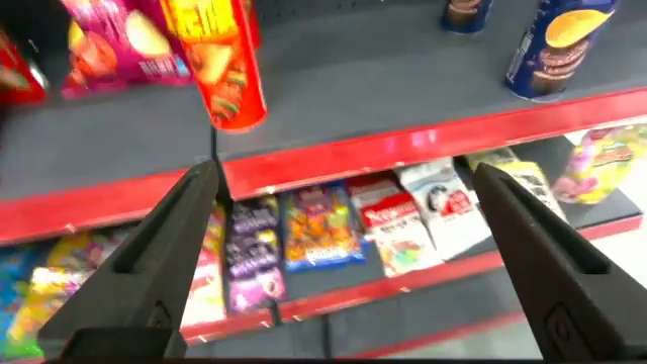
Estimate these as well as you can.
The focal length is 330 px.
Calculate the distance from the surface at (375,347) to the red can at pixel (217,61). 927 millimetres
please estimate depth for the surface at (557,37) 325 millimetres
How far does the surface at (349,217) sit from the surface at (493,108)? 421 millimetres
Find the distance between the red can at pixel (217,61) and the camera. 289 millimetres
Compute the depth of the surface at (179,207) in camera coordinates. 100 millimetres
